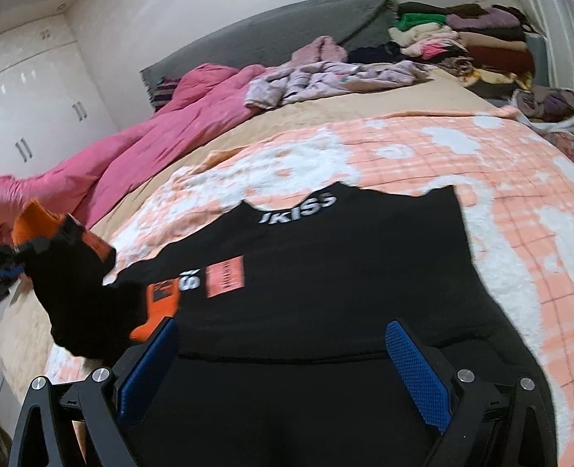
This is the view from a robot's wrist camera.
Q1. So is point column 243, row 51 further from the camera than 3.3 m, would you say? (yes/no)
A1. No.

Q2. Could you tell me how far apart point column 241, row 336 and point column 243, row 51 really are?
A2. 2.040 m.

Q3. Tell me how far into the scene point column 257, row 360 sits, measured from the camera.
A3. 0.180 m.

